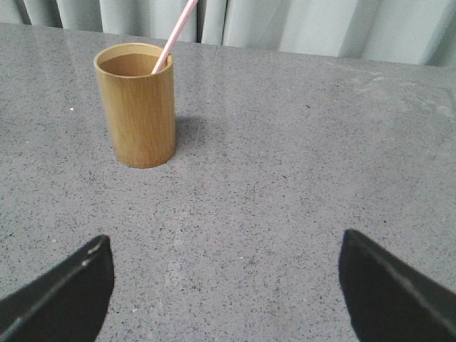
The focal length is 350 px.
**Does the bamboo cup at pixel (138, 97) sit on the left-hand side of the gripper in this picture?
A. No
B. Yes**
B. Yes

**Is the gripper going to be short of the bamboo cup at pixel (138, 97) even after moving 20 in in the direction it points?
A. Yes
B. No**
B. No

